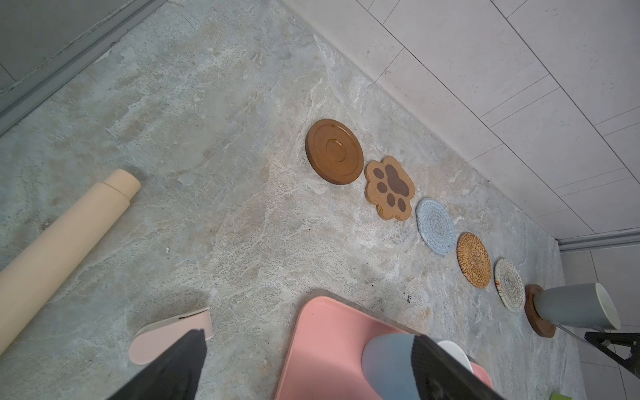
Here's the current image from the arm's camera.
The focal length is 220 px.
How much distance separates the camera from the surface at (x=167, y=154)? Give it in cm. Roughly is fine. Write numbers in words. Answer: twenty-six centimetres
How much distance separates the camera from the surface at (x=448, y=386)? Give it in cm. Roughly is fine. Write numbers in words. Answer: seven centimetres
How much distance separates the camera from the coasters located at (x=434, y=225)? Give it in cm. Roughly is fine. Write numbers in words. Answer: forty-four centimetres
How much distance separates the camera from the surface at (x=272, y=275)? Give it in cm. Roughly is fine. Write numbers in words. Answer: twenty-eight centimetres
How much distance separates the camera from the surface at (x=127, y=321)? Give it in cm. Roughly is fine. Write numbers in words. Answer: twenty-one centimetres
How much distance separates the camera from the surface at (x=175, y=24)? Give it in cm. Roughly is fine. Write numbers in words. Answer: thirty-two centimetres
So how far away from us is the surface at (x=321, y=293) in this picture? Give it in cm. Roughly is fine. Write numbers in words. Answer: thirty centimetres
